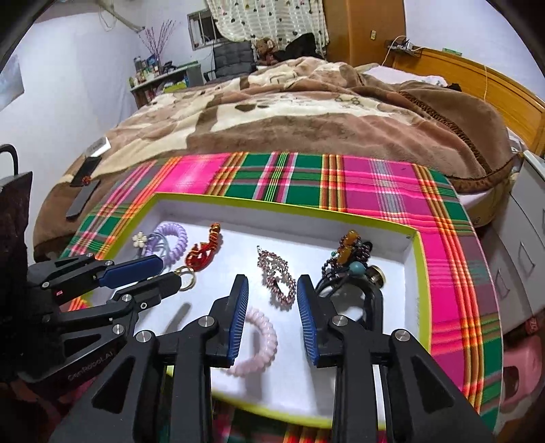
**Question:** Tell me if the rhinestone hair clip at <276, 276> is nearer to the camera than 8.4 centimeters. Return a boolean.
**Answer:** False

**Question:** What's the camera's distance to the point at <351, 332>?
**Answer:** 7.0 centimeters

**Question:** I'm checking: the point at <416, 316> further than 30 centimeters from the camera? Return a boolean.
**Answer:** False

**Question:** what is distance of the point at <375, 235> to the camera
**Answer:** 16.5 centimeters

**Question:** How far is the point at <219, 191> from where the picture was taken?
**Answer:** 25.9 centimeters

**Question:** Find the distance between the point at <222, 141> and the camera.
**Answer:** 48.9 centimeters

